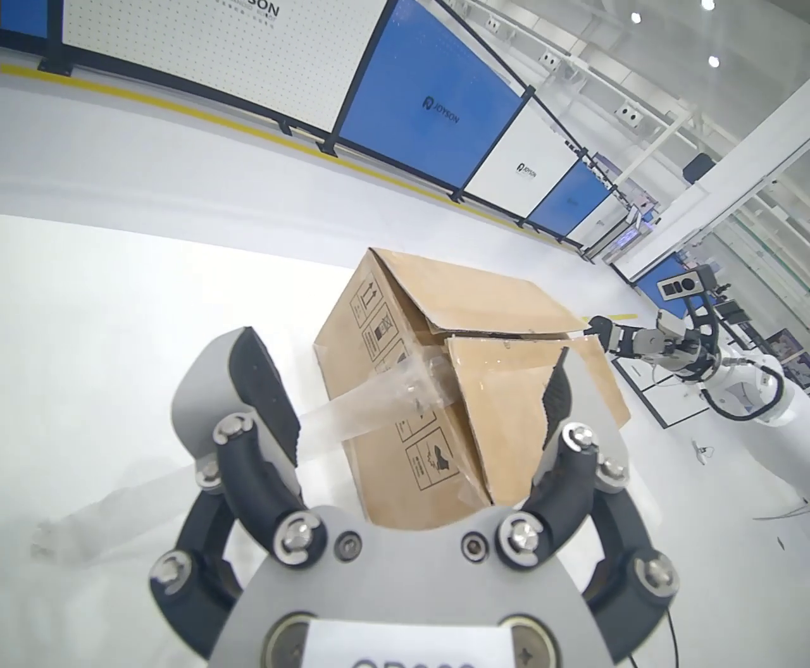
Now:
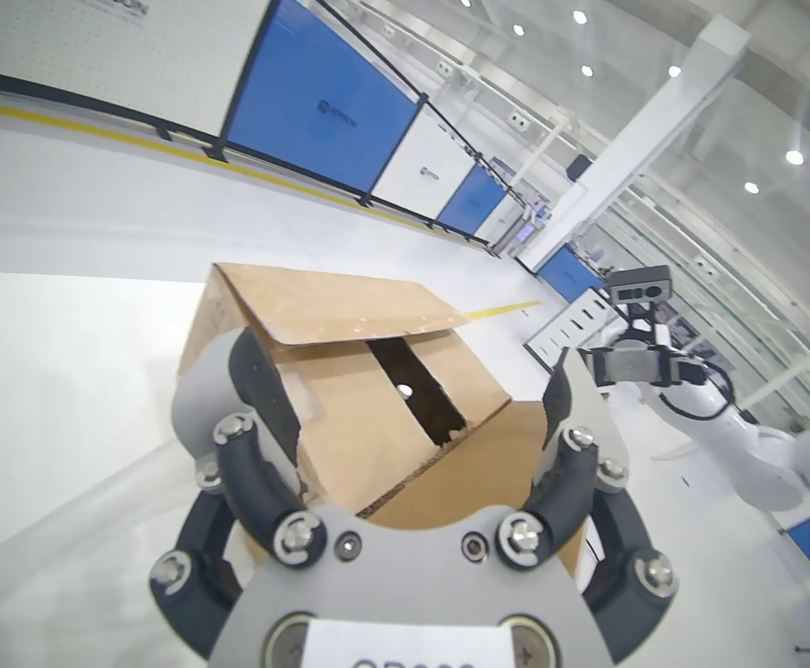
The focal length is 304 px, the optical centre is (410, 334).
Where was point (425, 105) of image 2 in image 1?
[531, 98]
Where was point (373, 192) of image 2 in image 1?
[466, 188]
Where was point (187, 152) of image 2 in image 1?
[303, 146]
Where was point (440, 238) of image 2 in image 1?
[529, 237]
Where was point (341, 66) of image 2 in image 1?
[449, 61]
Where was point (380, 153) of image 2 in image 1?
[478, 147]
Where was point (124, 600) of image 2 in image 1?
hidden
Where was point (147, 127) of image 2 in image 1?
[272, 122]
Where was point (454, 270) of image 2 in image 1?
[543, 272]
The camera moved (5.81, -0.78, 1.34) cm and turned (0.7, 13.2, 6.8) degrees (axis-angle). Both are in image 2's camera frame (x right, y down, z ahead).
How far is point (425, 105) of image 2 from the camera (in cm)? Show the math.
Same point in image 1: (531, 98)
Lens distortion: too large to triangulate
Depth ≈ 257.5 cm
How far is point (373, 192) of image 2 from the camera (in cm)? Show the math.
Same point in image 1: (466, 188)
Lens distortion: small
With the camera's turn undone = (466, 188) rotated by (-0.7, -13.2, -6.8) degrees = (378, 192)
Parallax in x = 378 − 373 = 5 px, too small to triangulate
Depth ≈ 297.1 cm
